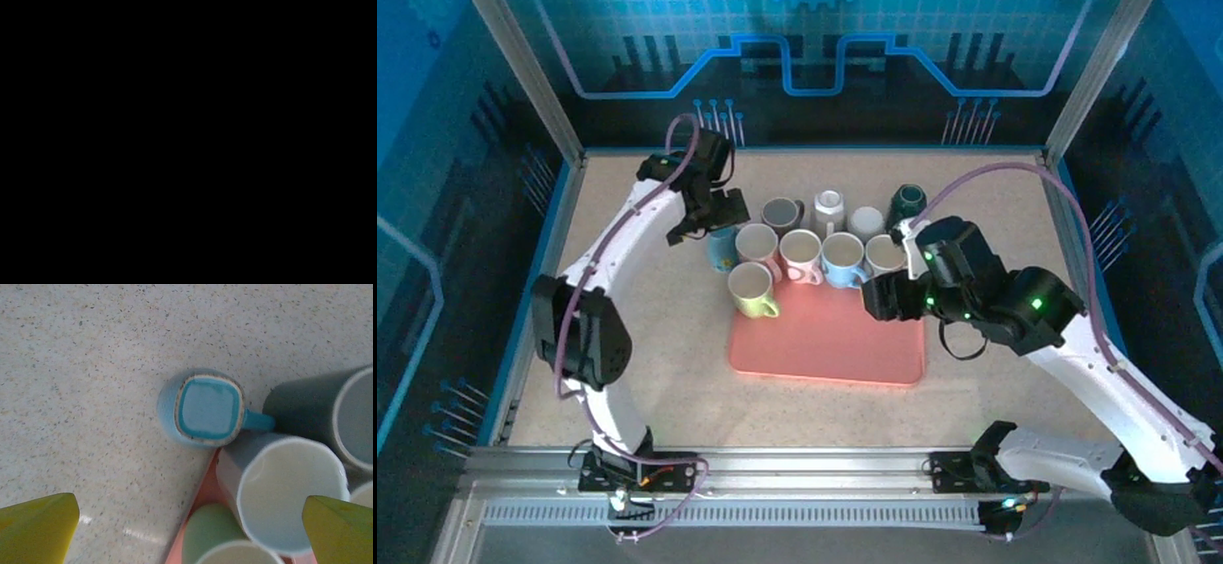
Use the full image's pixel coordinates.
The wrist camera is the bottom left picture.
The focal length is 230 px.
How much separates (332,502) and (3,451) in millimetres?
307

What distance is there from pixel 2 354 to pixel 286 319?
0.322 metres

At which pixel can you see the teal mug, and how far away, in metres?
[209,407], 0.159 metres

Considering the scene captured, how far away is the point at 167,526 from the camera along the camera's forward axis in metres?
0.268

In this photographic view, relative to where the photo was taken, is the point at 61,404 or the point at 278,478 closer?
the point at 278,478

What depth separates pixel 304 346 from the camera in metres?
0.268

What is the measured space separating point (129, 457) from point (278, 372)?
20.2 cm

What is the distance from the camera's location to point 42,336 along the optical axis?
0.808 ft

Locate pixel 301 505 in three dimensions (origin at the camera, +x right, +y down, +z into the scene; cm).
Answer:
(8.7, 6.2, 17.0)

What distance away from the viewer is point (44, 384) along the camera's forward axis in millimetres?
249

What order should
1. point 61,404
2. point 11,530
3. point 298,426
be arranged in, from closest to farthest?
point 11,530, point 298,426, point 61,404

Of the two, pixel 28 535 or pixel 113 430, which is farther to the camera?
pixel 113 430

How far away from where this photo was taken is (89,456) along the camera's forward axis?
257 millimetres

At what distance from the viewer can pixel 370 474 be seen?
176 millimetres

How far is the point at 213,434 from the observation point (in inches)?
6.34

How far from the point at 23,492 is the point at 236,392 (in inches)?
10.21

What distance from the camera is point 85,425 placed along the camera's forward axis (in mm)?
255

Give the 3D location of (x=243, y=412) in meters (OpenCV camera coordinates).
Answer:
(0.041, -0.008, 0.163)

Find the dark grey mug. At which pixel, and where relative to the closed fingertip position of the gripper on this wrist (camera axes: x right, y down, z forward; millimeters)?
(326, 418), offset (99, -38, 68)
